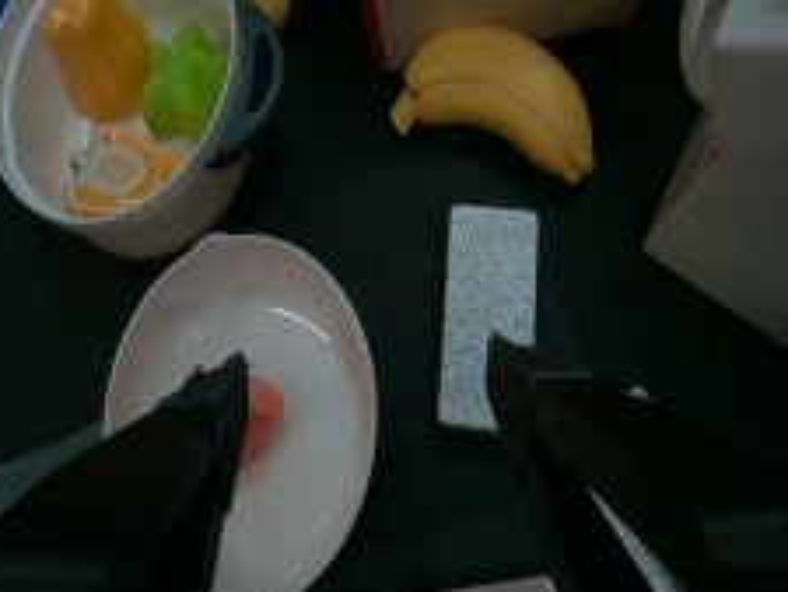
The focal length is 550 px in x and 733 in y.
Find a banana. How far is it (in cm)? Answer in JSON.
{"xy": [502, 82], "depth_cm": 25.5}
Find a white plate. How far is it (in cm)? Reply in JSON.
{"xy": [267, 299], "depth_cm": 26.3}
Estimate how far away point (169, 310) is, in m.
0.255
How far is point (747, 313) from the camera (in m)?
0.234
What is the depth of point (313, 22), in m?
0.314
